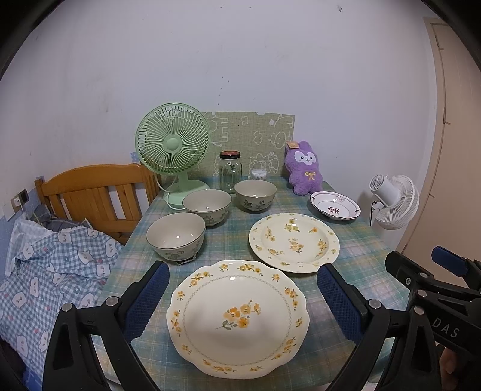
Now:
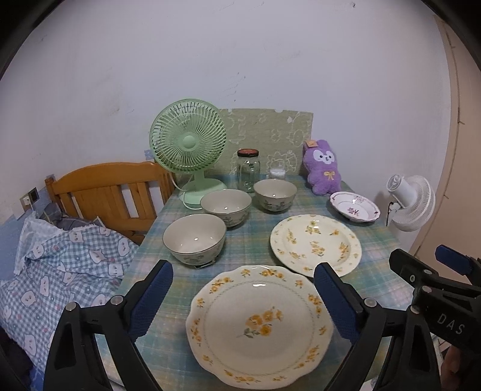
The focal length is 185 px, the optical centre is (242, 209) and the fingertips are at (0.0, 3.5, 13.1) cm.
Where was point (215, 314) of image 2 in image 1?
[194, 306]
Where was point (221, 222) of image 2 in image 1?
[201, 220]
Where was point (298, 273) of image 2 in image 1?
[275, 268]
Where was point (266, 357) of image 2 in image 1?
[244, 348]
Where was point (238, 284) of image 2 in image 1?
[216, 278]
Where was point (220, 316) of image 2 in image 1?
[199, 308]
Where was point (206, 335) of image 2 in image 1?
[186, 326]
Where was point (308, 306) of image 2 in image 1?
[285, 299]
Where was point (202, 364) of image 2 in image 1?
[181, 354]
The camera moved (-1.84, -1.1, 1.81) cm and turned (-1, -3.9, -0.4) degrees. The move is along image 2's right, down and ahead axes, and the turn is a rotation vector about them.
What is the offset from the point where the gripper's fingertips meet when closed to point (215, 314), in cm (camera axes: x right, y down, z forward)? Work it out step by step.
Same point in image 1: (194, 306)
Lens distortion: significant, but it mostly cancels in the depth
With the camera's turn undone = (194, 306) rotated by (1, 3.9, 0.4) degrees = (207, 300)
Disparity in y = 300 - 314 = -14 px
Pixels from centre = 300 - 209 = 91 px
Depth = (focal length · move down - pixels from centre · move ahead) / disparity = (185 · (-1.1) - 91 · 1.81) / (-14) = (-203.5 - 164.71) / (-14) = -368.21 / (-14) = 26.3 cm
Right of the camera ≈ -4.4 cm
Down from the camera ≈ 16.8 cm
From the fingertips = (right, down, depth) - fingertips = (-4.4, 16.8, 26.3) - (0.0, 3.5, 13.1) = (-4.4, 13.3, 13.2) cm
Between the fingers? no
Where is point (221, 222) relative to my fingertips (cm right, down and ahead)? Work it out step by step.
Same point in image 1: (201, 220)
Lens distortion: small
With the camera's turn undone = (201, 220) rotated by (1, 3.9, 0.4) degrees = (214, 216)
Disparity in x = 214 - 221 = -7 px, too small to triangulate
Depth ≈ 37.5 cm
Right of the camera = (x - centre x) · depth / focal length = (221 - 242) · 37.5 / 185 = -4.3 cm
Down from the camera = (y - centre y) · depth / focal length = (222 - 209) · 37.5 / 185 = 2.6 cm
From the fingertips = (right, down, depth) - fingertips = (-4.3, 2.6, 37.5) - (0.0, 3.5, 13.1) = (-4.3, -0.9, 24.4) cm
Between the fingers? no
